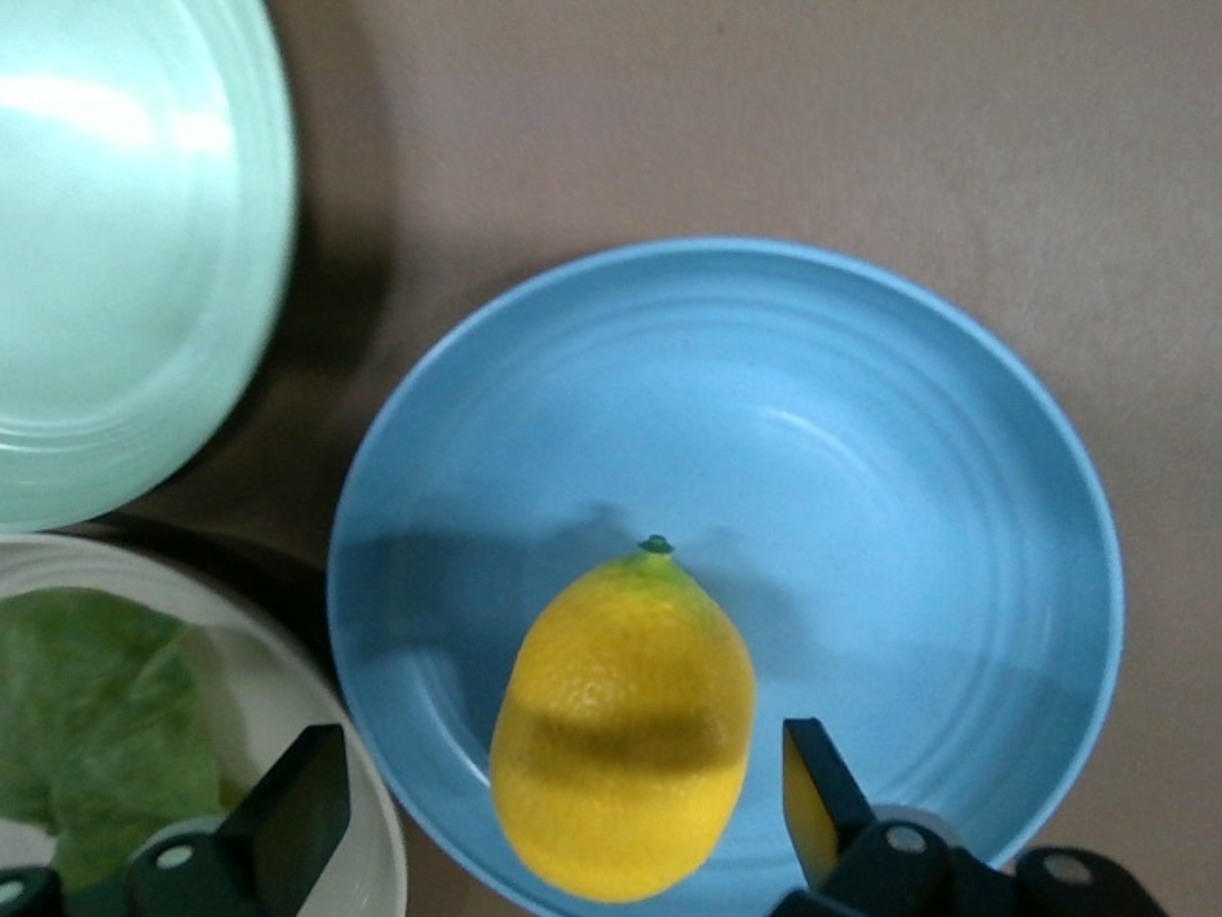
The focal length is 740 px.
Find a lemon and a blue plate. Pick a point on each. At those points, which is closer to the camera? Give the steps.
Lemon: at (621, 740), depth ≈ 15.6 cm
Blue plate: at (854, 467), depth ≈ 19.4 cm
Comparison: 15.6 < 19.4
Answer: lemon
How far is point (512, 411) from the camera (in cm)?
19.6
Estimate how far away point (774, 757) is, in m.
0.215
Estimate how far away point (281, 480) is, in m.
0.221
